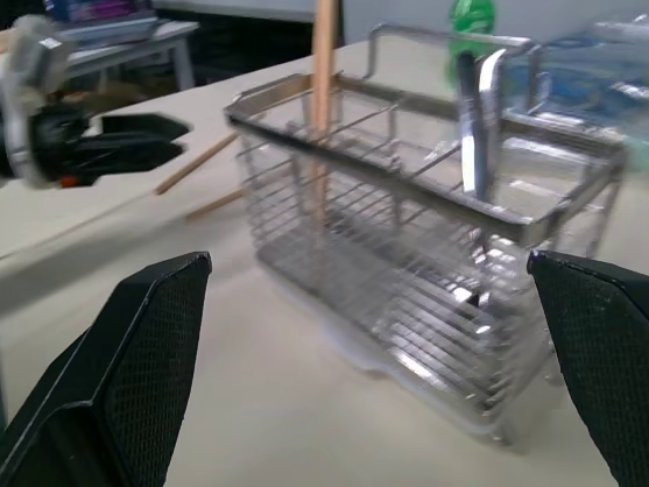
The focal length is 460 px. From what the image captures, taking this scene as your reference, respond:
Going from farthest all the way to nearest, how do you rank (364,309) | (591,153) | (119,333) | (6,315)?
(6,315)
(364,309)
(591,153)
(119,333)

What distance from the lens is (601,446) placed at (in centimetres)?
7.8

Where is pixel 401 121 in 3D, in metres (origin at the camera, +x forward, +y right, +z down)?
(0.273, 0.045, -0.072)

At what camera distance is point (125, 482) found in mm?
61

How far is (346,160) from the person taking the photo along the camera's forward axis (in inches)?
7.97

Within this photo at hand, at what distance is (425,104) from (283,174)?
0.287 feet

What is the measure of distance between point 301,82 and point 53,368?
26.9 centimetres

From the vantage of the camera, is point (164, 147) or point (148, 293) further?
point (164, 147)

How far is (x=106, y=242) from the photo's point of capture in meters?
0.41

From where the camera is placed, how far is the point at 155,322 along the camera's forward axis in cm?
7.0

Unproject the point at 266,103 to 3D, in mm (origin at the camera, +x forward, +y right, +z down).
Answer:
(286, -36, -88)

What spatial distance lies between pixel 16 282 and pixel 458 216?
14.82 inches

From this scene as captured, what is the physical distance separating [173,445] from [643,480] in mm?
72

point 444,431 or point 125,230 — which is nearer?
point 444,431

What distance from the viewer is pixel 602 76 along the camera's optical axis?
46.6 centimetres

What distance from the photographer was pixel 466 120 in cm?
22.9

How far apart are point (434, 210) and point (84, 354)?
0.14 m

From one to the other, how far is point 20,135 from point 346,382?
274 millimetres

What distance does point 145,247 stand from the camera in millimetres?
402

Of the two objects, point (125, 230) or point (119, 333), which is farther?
point (125, 230)

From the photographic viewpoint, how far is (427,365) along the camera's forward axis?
25.3 centimetres

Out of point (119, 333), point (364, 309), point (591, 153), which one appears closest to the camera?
point (119, 333)

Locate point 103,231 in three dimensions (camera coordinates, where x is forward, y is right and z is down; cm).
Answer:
(42.8, -21.1, -1.2)
